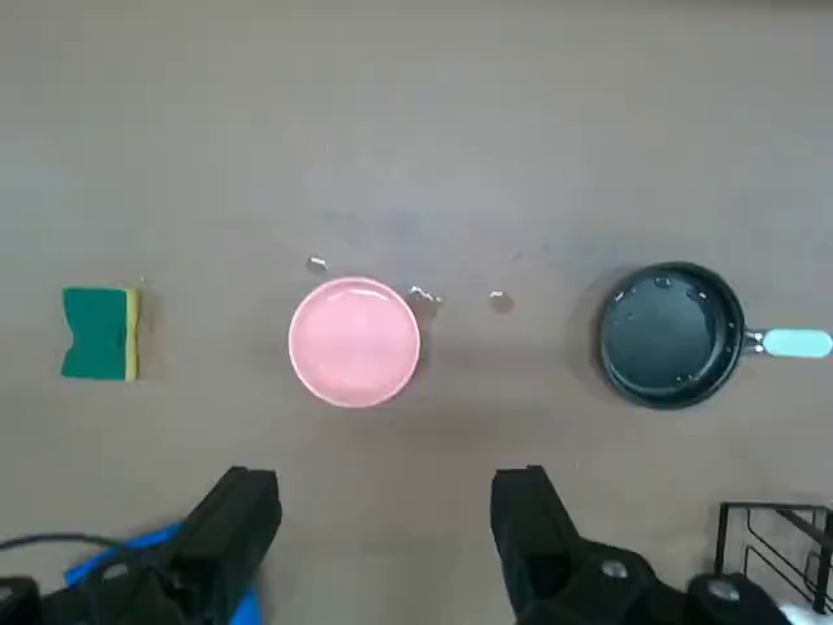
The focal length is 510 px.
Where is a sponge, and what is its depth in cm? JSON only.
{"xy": [102, 315], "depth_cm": 54.4}
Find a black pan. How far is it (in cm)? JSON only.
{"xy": [674, 337], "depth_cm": 57.1}
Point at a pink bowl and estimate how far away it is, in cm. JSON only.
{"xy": [354, 332], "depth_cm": 54.9}
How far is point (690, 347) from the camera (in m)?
0.572
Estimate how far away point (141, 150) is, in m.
0.546
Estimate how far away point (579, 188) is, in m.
0.554
